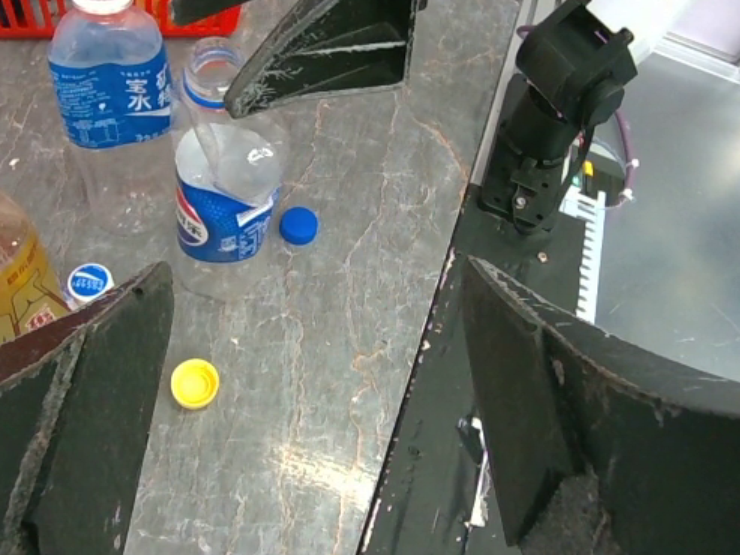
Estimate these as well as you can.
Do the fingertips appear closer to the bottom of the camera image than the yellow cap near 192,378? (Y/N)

N.

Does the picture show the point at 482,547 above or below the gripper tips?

Below.

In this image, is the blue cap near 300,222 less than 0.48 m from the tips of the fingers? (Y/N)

Y.

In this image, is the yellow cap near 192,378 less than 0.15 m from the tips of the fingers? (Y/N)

N.

